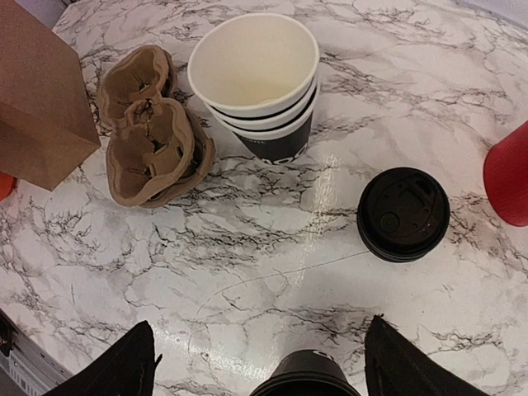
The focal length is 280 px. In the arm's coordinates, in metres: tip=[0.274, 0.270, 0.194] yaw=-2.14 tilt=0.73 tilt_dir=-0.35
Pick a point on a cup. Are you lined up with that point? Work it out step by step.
Cup: at (252, 68)
Going straight down, the gripper lands at: (293, 293)
Gap right in the picture ≈ -0.015 m
Gap up in the picture ≈ 0.168 m
Picture right, in the arm's axes = (cos(yaw), sin(yaw)) = (cos(-2.14), sin(-2.14)) = (-0.539, -0.842)
Picture up, in the arm's axes = (-sin(yaw), cos(yaw)) = (0.842, -0.539)
Move = gap right × picture right + gap up × picture up = -0.015 × (-0.539, -0.842) + 0.168 × (0.842, -0.539) = (0.150, -0.078) m
Target = tip + move = (0.274, 0.270) + (0.150, -0.078) = (0.424, 0.192) m
Distance to move = √(0.150² + (-0.078)²) = 0.169 m
Lined up (within 0.02 m)? 0.169 ≥ 0.02, so no
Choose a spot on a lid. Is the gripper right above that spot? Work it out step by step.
Lid: at (404, 204)
Going straight down, the gripper lands at: (293, 293)
Gap right in the picture ≈ 0.106 m
Gap up in the picture ≈ 0.075 m
Picture right, in the arm's axes = (cos(yaw), sin(yaw)) = (cos(-2.14), sin(-2.14)) = (-0.539, -0.842)
Picture up, in the arm's axes = (-sin(yaw), cos(yaw)) = (0.842, -0.539)
Move = gap right × picture right + gap up × picture up = 0.106 × (-0.539, -0.842) + 0.075 × (0.842, -0.539) = (0.006, -0.130) m
Target = tip + move = (0.274, 0.270) + (0.006, -0.130) = (0.280, 0.140) m
Distance to move = √(0.006² + (-0.130)²) = 0.130 m
Lined up (within 0.02 m)? 0.130 ≥ 0.02, so no
